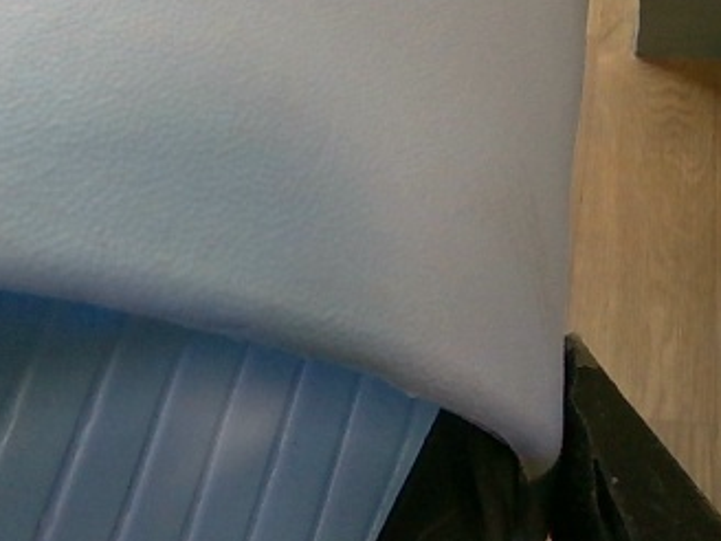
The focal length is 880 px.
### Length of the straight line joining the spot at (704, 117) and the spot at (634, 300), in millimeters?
197 mm.

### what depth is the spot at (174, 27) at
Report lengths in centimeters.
6.7 cm.

